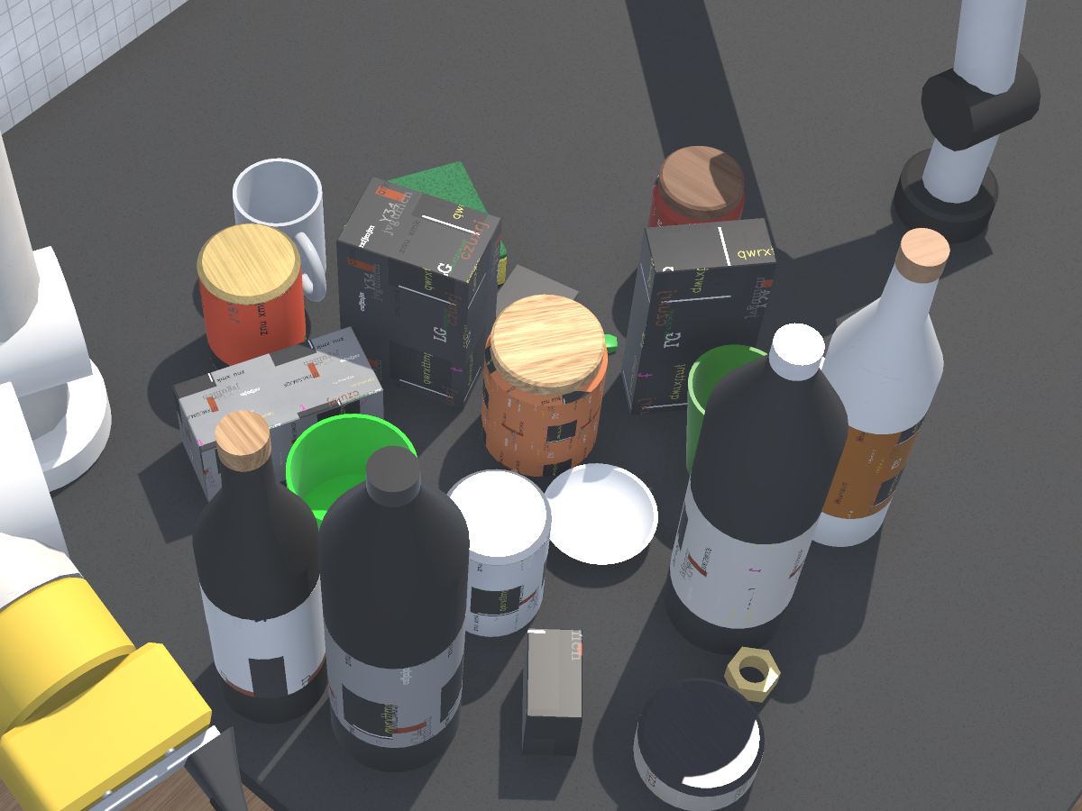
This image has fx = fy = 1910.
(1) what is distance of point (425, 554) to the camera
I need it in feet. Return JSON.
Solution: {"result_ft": 3.5}
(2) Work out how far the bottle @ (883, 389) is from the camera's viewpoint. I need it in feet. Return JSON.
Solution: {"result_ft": 4.1}
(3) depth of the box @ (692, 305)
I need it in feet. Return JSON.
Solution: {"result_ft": 4.4}
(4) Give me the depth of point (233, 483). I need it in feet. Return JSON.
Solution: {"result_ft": 3.6}
